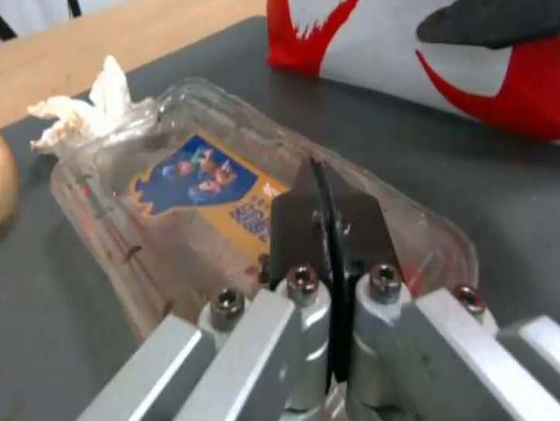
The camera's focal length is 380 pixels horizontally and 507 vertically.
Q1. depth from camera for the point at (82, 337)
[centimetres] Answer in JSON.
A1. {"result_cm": 17.9}

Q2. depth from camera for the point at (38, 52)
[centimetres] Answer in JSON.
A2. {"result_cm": 47.5}

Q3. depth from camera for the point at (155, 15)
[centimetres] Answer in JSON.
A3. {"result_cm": 53.7}

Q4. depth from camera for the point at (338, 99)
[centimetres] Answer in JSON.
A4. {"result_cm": 31.0}

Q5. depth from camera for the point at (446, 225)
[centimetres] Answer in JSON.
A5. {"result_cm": 20.2}

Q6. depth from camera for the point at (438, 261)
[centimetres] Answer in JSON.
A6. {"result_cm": 18.6}

